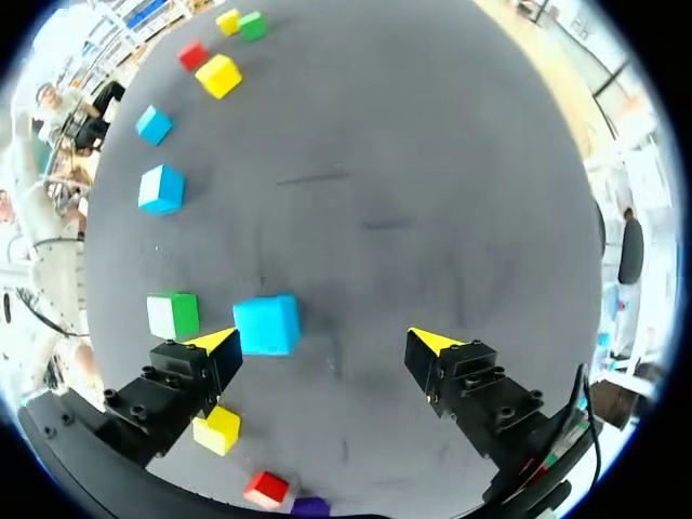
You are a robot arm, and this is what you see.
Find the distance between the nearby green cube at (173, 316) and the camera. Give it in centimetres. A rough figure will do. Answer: 13 cm.
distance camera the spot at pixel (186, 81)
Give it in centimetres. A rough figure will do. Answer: 18 cm.
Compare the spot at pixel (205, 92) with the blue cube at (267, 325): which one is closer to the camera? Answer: The blue cube at (267, 325).
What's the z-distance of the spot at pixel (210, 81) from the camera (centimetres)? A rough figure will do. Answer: 14 cm.
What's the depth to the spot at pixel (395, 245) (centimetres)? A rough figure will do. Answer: 14 cm.
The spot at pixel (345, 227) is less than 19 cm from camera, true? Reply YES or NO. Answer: YES.
